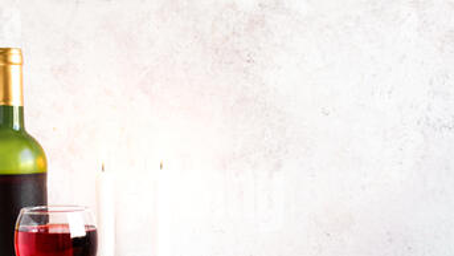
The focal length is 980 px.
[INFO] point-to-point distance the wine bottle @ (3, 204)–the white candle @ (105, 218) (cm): 13
